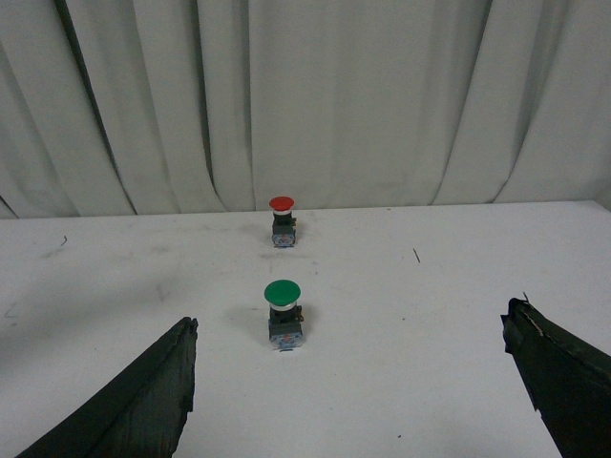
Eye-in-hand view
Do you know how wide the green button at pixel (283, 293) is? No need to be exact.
about 36 millimeters
